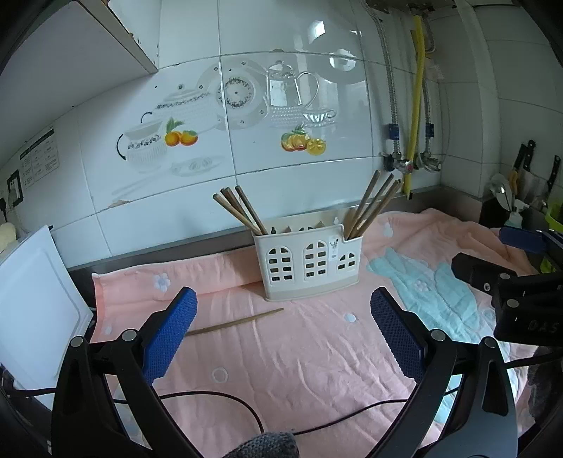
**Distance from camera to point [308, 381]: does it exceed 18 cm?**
yes

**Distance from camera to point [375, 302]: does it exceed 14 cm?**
no

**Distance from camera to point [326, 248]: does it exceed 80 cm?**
no

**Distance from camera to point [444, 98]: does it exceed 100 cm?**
no

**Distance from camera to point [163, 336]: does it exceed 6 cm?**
yes

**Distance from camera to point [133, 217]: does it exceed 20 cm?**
yes

